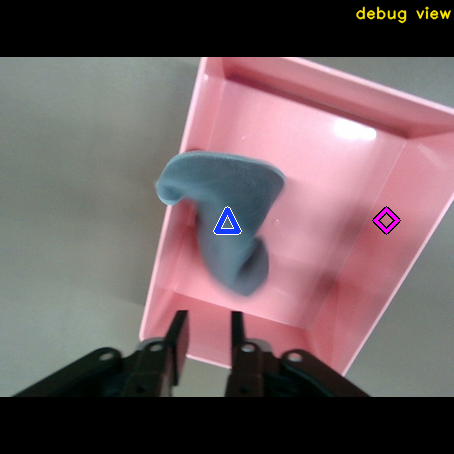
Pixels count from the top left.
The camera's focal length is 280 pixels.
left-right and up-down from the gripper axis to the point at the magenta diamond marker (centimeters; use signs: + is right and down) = [19.2, -5.1]
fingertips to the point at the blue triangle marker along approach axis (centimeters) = 14.6
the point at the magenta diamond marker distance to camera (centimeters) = 31.0
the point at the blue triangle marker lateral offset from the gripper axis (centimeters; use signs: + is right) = 1.1
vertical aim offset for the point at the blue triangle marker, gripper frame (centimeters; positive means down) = -5.2
